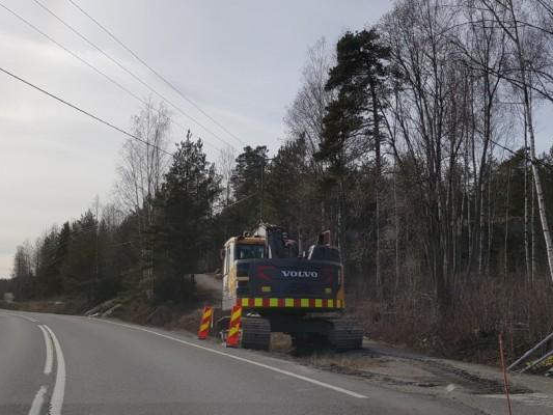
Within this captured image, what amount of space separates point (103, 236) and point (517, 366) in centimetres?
7089

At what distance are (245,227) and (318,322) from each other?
43683 millimetres

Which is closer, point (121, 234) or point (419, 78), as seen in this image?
point (419, 78)

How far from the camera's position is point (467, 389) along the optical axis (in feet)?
32.8

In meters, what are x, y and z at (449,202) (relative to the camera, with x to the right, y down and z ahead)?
(7.36, -0.20, 25.41)

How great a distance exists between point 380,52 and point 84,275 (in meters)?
53.7

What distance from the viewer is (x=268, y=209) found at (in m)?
47.7

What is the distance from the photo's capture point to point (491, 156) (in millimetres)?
31416

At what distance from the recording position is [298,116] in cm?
3959

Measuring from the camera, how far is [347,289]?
34879mm

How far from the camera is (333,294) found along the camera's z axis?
1753 centimetres

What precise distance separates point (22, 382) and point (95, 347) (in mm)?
6987

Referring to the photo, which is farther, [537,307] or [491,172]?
[491,172]

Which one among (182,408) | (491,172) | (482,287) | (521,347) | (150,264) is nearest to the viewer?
(182,408)

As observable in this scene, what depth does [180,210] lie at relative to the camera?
4571 cm

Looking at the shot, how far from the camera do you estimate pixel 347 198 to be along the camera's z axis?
36598 millimetres

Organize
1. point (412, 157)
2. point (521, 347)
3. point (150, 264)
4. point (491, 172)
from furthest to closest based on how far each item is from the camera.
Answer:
point (150, 264), point (491, 172), point (412, 157), point (521, 347)

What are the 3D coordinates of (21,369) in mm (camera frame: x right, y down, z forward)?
(-5442, 3461, 12745)

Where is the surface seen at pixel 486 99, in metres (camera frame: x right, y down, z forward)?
(8.56, -4.43, 24.43)

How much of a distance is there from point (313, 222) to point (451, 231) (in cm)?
1706

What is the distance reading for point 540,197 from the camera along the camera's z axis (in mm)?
19508

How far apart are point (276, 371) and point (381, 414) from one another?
4430 mm

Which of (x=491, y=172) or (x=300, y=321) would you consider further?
(x=491, y=172)
